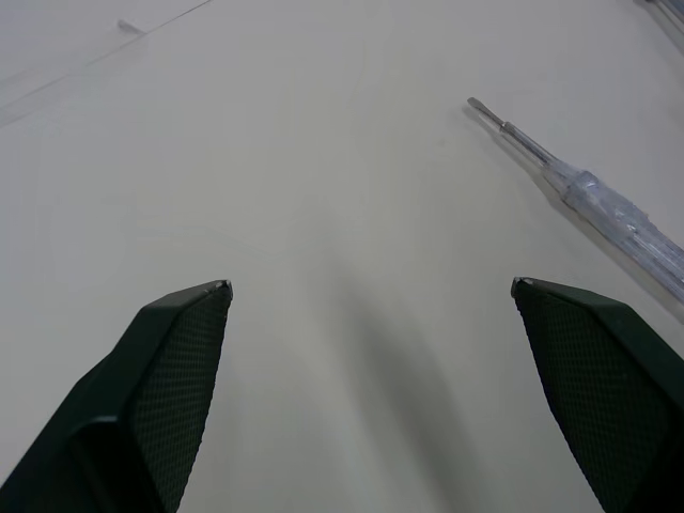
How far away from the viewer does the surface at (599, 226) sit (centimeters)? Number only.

15.9

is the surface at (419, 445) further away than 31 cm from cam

no

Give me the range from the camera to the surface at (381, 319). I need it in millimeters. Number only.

162

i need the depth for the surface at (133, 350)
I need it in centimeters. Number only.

6.4

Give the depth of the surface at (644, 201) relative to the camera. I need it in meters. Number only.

0.158

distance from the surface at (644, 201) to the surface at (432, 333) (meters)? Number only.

0.098

